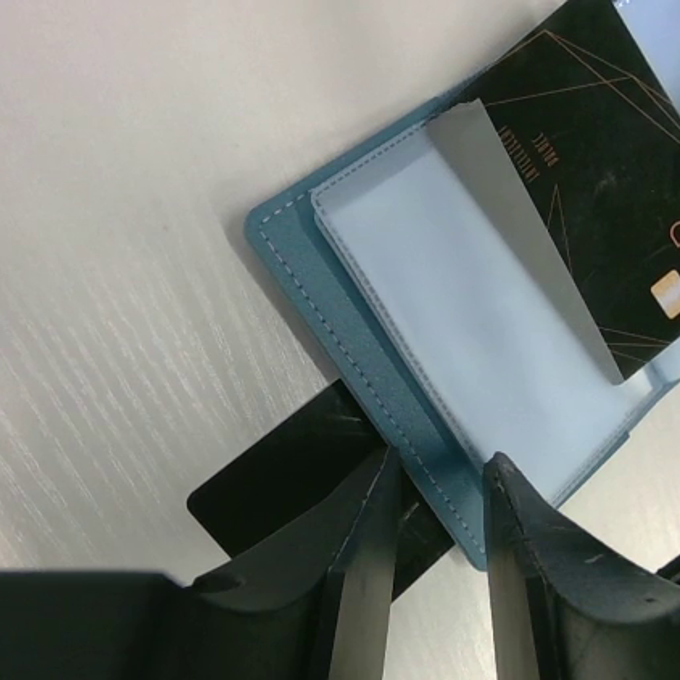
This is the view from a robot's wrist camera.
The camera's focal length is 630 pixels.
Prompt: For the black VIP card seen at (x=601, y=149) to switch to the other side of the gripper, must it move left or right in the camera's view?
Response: left

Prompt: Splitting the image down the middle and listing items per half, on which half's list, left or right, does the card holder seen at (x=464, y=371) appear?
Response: right

